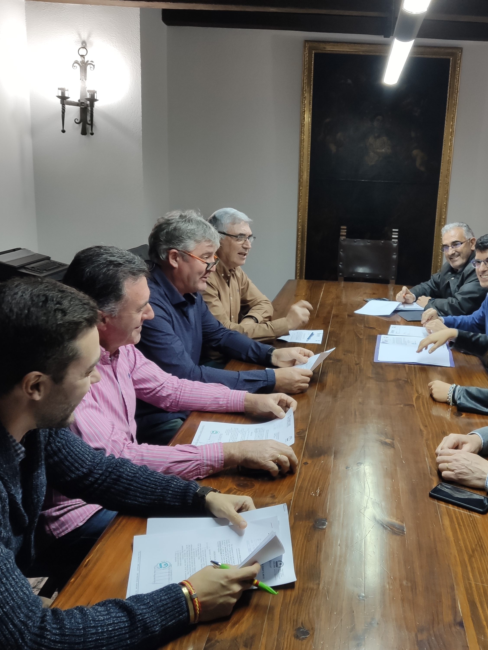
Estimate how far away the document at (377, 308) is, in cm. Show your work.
Endpoints: (354, 311), (399, 303)
Physical size ≈ 26.3 cm
Apparent size = √((399 − 354)² + (311 − 303)²) = 46 px
Focal length ≈ 680 px
Distance = focal length × physical size / apparent size = 680 × 26.3 / 46 = 388.8 cm
